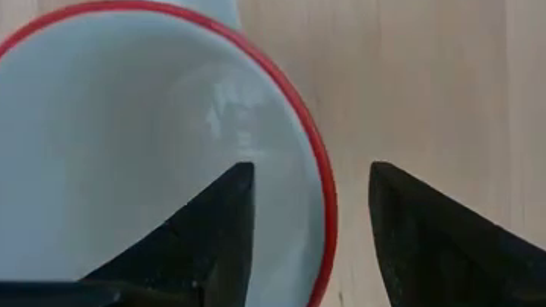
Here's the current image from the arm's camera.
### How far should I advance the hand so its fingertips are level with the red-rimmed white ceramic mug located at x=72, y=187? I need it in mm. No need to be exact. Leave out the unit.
22

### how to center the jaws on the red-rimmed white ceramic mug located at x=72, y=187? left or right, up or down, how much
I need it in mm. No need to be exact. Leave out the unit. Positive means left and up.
[63, -15]

